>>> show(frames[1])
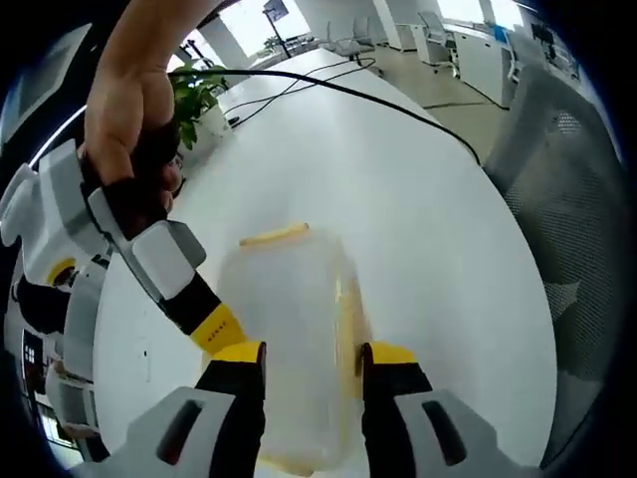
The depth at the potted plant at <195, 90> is 37.9 centimeters.
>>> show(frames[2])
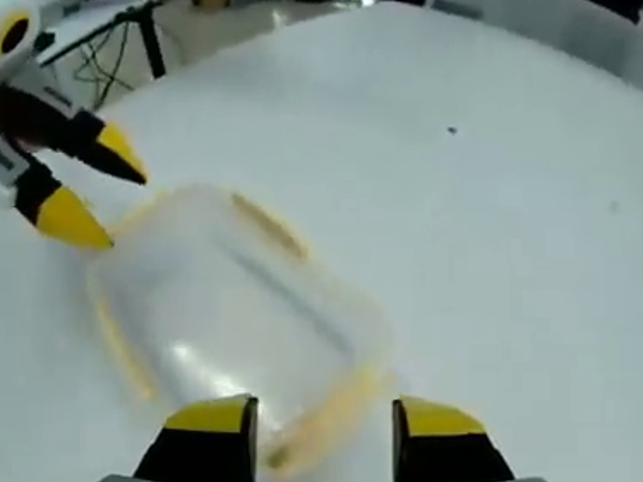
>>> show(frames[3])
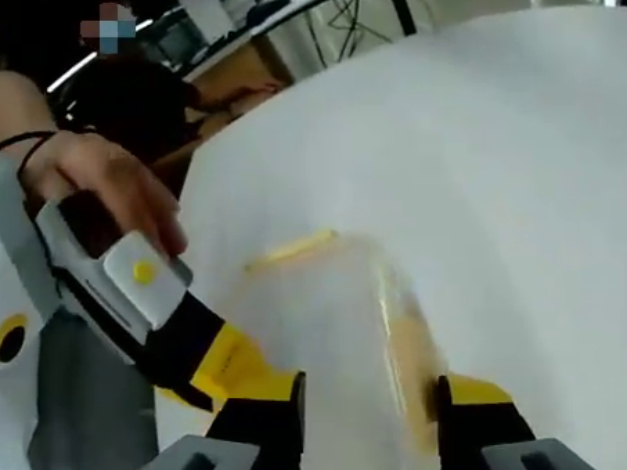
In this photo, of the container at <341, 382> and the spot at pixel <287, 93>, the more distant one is the spot at pixel <287, 93>.
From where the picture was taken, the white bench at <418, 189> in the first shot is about 22.2 centimeters away.
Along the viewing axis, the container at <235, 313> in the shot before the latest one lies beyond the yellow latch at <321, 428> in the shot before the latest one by 5.5 centimeters.
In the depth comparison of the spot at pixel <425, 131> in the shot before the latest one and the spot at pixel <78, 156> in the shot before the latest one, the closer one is the spot at pixel <78, 156> in the shot before the latest one.
